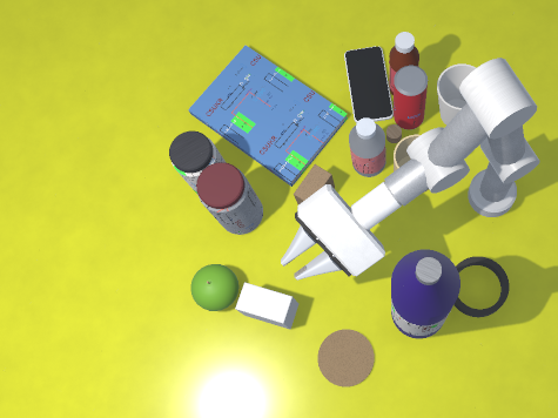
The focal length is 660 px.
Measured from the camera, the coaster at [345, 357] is 102.8 centimetres away.
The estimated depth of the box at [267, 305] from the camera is 100.5 centimetres.
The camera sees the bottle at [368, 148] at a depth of 101.6 centimetres.
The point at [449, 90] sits 110.3 centimetres from the camera.
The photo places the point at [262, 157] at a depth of 113.9 centimetres.
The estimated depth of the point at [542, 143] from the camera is 108.4 centimetres.
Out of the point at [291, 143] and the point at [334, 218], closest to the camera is the point at [334, 218].
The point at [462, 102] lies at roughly 112.6 centimetres from the camera.
